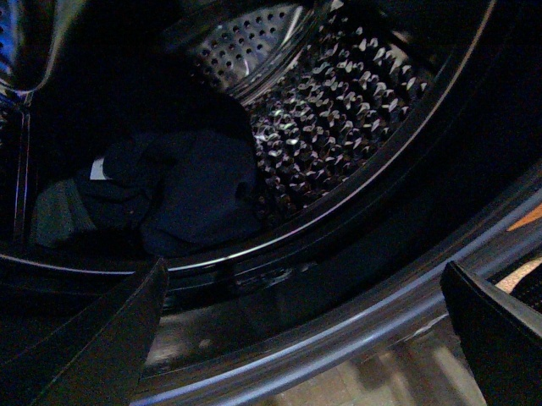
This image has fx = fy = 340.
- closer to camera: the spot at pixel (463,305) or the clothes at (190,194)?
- The spot at pixel (463,305), it seems.
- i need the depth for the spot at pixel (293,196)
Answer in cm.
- The depth is 45.0 cm.
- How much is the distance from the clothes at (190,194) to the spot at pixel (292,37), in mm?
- Somewhere around 375 mm.
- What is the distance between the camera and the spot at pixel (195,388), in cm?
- 18.4 cm, roughly.
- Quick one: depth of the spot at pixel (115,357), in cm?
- 7.5 cm or so.
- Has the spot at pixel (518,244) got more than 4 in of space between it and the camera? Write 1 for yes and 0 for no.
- 1
